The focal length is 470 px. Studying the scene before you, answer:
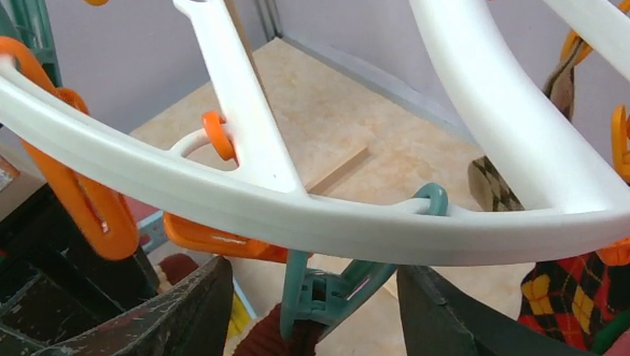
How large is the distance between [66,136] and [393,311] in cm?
50.6

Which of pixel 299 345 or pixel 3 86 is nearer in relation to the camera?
pixel 3 86

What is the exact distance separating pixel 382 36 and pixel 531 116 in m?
0.679

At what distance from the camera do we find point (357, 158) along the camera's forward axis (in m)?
0.708

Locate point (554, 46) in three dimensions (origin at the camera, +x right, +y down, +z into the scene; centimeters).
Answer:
(28.3, -15.5, 54.5)

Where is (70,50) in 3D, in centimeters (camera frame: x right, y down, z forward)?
(-39.6, -20.7, 77.5)

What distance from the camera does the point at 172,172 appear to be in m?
0.098

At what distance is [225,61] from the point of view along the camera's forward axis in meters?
0.126

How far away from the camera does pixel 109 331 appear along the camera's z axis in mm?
86

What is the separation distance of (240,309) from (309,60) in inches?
21.26

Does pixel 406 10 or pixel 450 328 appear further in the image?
pixel 406 10

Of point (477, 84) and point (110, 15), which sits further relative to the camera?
point (110, 15)

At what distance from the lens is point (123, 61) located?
840 millimetres

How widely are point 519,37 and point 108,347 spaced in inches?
23.93

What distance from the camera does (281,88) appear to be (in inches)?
33.95

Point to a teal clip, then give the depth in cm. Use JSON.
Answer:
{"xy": [325, 295], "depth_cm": 13.2}

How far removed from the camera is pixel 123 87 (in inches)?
34.06

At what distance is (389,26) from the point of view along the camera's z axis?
745 millimetres
